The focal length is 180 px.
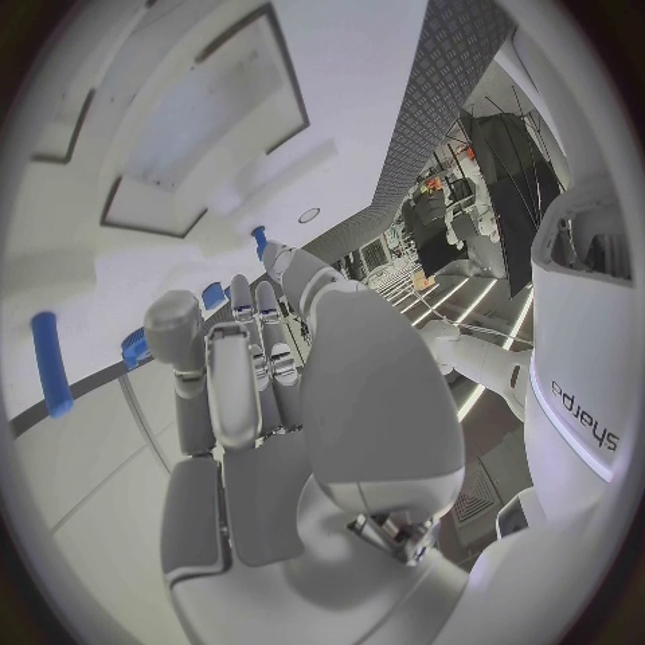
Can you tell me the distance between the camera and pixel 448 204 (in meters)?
1.555

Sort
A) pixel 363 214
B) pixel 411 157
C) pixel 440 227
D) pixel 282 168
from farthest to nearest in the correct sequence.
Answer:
pixel 440 227 → pixel 363 214 → pixel 411 157 → pixel 282 168

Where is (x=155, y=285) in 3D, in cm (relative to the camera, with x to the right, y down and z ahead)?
(-12.8, -2.3, 11.0)

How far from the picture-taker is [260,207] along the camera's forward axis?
0.359ft

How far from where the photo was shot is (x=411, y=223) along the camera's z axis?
1.602 m

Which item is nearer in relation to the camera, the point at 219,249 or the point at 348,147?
the point at 348,147

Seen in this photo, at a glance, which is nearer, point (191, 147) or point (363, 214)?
point (191, 147)

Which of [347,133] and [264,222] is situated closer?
[347,133]

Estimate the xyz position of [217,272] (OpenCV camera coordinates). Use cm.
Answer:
(-9.8, -3.9, 16.1)

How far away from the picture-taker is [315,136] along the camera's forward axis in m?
0.078

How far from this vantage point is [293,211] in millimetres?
142

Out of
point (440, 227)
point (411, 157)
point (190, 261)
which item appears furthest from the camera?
point (440, 227)

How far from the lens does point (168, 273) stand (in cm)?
11.1

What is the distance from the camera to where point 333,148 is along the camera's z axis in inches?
3.73

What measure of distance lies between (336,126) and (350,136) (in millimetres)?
17

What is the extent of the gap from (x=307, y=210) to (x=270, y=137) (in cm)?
10.8

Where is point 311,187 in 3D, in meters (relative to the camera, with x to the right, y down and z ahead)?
(-0.004, -0.082, 0.123)

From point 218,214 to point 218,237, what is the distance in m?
0.026

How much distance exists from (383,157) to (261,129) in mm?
133

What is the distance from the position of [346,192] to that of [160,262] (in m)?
0.169

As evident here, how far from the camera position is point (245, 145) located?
50 millimetres

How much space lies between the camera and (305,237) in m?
0.225

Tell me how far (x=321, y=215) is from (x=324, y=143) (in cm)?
10.1
